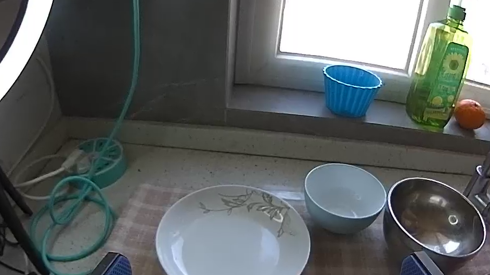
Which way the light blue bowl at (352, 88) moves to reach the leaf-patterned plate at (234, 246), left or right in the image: left.
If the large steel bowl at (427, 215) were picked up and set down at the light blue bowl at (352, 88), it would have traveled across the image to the left.
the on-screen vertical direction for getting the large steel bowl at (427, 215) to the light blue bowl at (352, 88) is up
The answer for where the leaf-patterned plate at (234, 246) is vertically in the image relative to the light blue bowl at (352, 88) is down.
